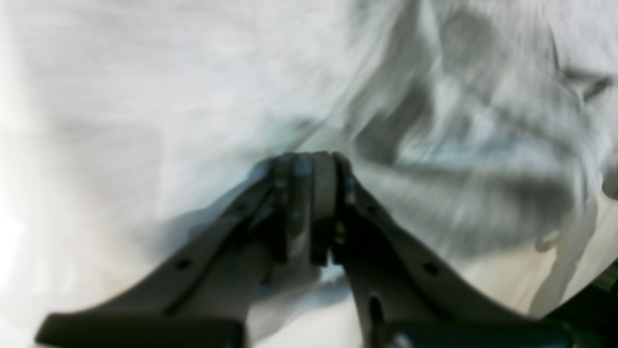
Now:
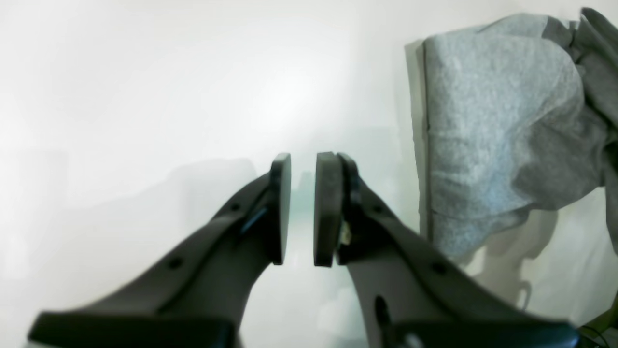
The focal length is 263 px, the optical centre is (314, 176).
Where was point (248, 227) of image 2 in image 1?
on the gripper
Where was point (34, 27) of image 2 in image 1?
out of view
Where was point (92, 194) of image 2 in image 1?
out of view
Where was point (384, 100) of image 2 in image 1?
[198, 103]
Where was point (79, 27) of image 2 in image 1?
out of view
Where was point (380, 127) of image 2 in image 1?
[207, 150]
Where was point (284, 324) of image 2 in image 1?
out of view
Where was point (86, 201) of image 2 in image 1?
out of view
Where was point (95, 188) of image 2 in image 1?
out of view
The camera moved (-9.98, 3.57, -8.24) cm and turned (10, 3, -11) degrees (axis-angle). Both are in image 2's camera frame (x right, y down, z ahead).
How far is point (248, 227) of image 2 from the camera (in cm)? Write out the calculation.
Same point in image 1: it moves with the camera, so can't triangulate
Depth ≈ 7.9 cm
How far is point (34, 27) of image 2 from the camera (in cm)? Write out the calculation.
Same point in image 1: out of view, so can't triangulate
Depth ≈ 11.2 cm
